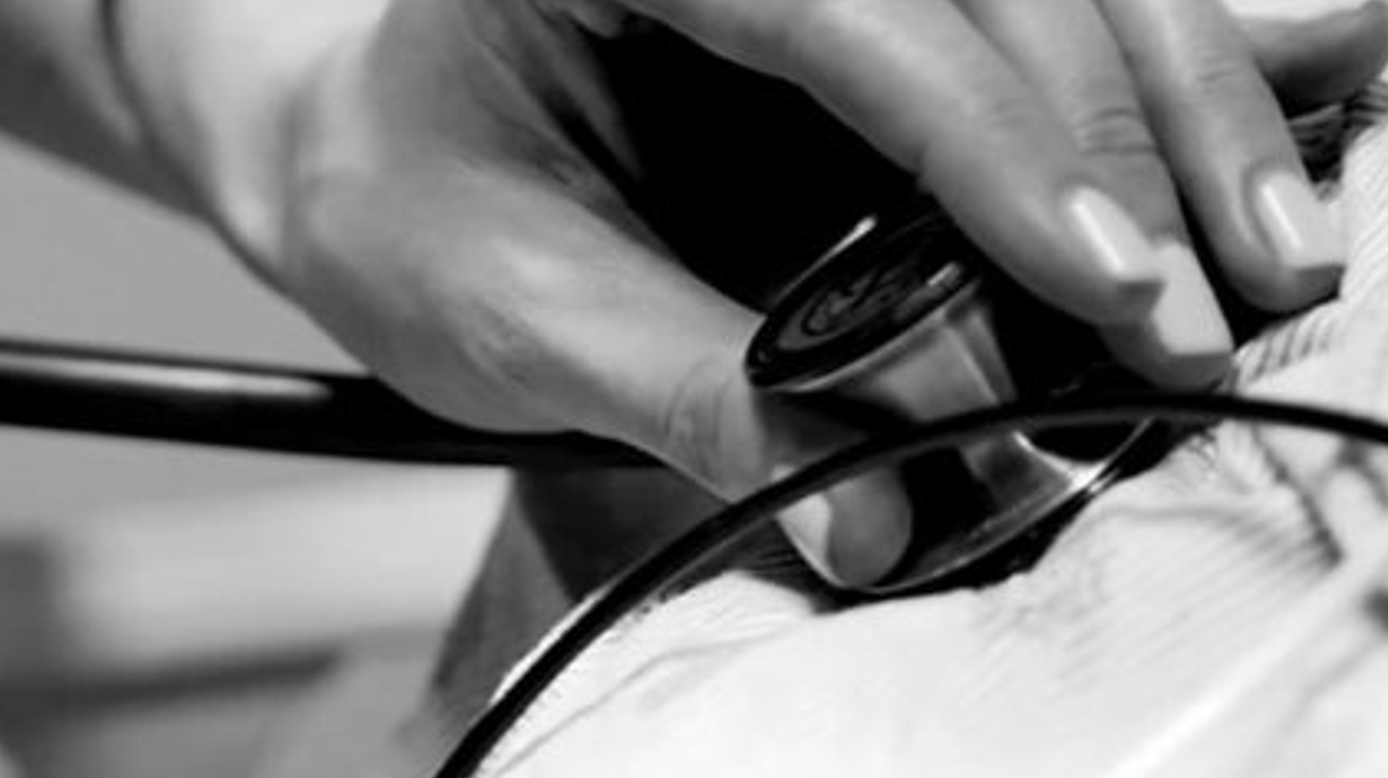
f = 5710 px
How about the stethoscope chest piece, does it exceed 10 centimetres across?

no

